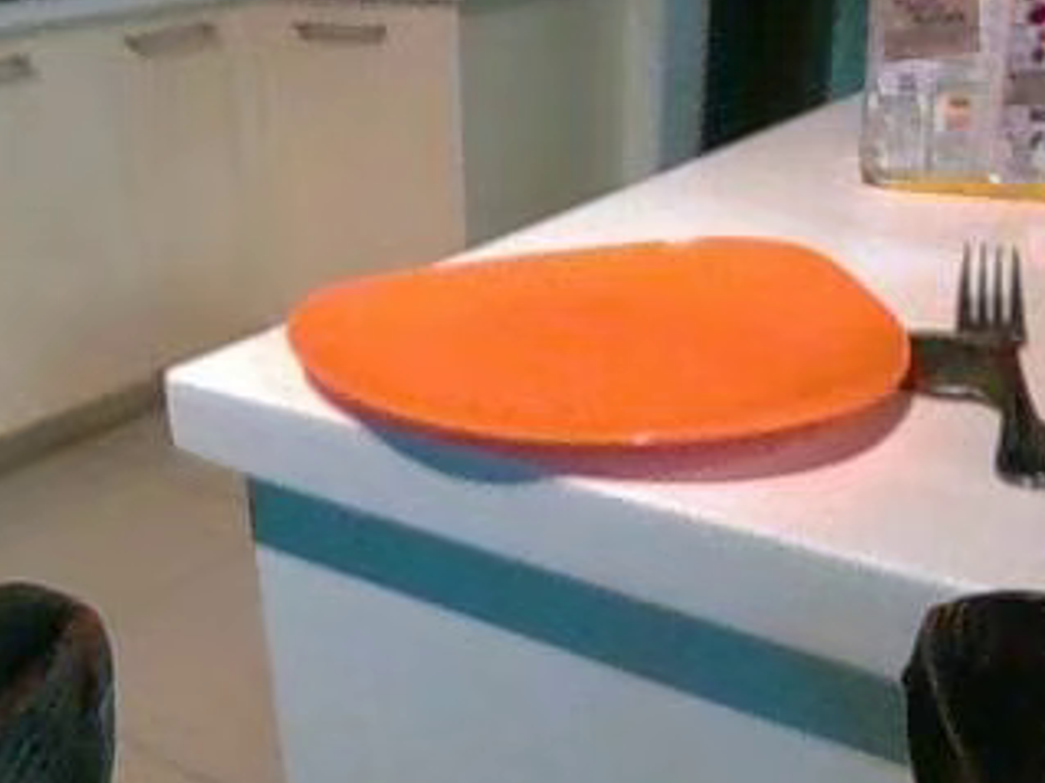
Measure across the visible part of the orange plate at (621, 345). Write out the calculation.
Real span ≈ 21.9 cm
Edge pixels: (307, 363), (903, 330)
Span in the image = √((903 − 307)² + (363 − 330)²) = 597 px
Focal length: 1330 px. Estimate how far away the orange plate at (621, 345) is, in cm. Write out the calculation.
Depth = focal length × real span / span in the image = 1330 × 21.9 / 597 = 48.8 cm
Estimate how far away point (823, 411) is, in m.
0.416
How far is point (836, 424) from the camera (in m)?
0.439
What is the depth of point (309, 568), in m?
0.521
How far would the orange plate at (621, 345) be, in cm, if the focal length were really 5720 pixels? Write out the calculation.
Depth = focal length × real span / span in the image = 5720 × 21.9 / 597 = 209.8 cm
